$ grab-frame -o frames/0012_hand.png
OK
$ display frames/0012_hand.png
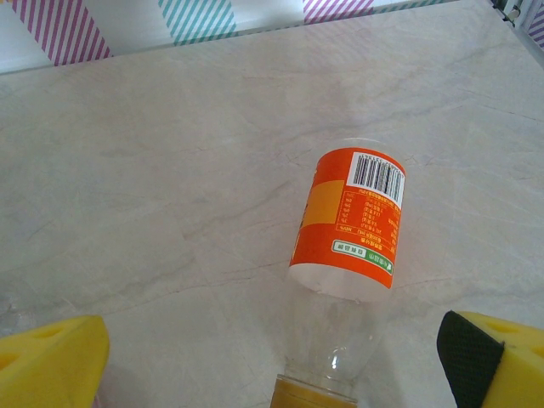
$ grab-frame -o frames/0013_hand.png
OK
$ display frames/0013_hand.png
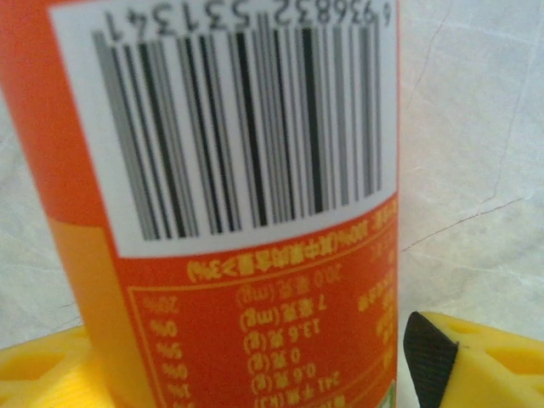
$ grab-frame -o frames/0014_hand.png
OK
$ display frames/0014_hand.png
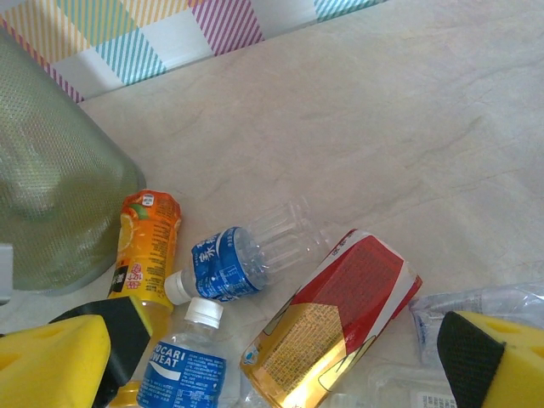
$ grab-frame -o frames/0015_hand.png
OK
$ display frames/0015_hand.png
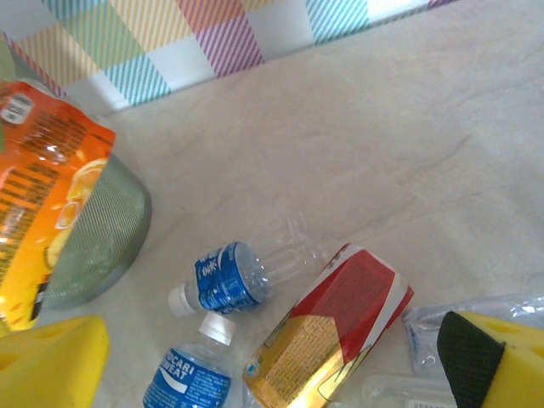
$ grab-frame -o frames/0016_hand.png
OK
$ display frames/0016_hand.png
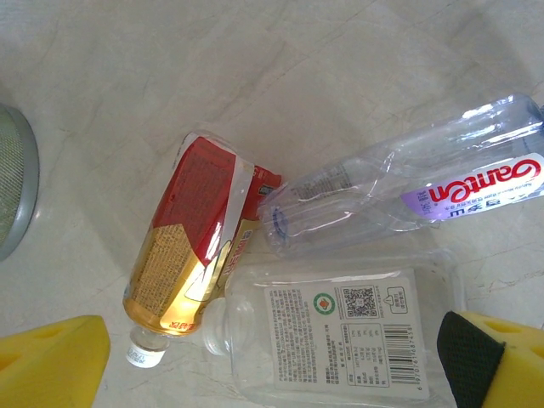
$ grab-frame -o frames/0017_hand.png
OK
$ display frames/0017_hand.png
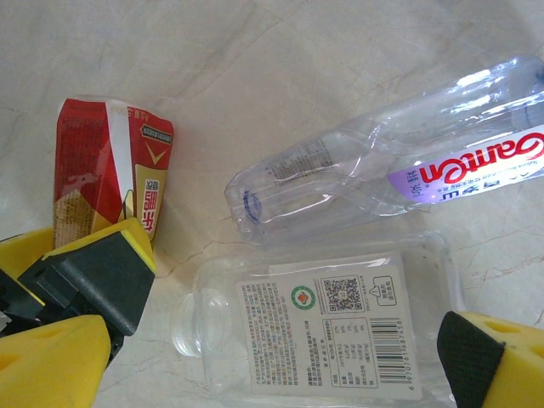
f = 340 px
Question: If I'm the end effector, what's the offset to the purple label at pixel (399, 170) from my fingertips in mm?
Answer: right: 58 millimeters, up: 20 millimeters and forward: 75 millimeters

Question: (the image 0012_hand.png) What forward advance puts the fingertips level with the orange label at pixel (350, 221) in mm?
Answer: 86 millimeters

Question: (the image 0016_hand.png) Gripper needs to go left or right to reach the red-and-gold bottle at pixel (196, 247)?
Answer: left

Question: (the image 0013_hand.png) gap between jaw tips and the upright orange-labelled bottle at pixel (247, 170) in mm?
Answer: 72 millimeters

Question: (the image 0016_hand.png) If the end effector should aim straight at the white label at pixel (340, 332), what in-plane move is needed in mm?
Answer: right: 38 millimeters and down: 72 millimeters

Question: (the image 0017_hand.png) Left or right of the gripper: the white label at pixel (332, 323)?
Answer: right

